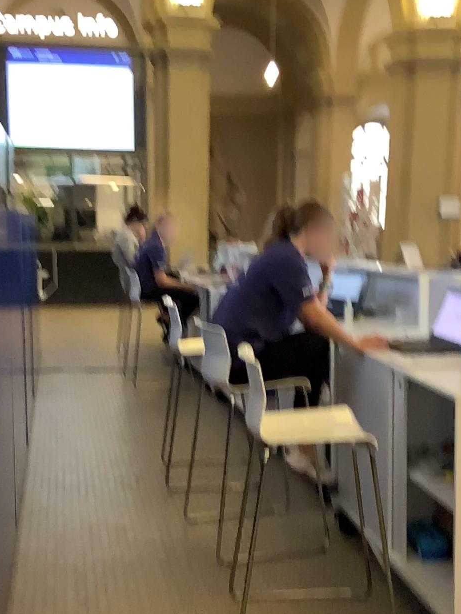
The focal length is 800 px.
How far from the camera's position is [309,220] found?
3494mm

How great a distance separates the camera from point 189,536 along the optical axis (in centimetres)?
365

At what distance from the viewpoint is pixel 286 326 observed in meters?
3.35

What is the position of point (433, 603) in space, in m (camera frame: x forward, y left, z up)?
(2.74, -0.71, -1.03)

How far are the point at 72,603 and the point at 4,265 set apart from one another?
1404mm

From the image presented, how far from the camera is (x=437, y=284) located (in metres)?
4.15

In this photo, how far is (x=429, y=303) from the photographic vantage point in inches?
163

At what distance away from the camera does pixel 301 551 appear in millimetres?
3494

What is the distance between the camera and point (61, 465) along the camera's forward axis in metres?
4.59

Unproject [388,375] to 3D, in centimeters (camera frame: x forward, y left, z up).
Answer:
(317, -62, -27)

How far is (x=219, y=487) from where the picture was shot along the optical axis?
14.2 ft

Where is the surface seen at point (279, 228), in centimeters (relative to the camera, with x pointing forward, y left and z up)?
(345, -21, 33)

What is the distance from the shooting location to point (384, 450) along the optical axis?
128 inches
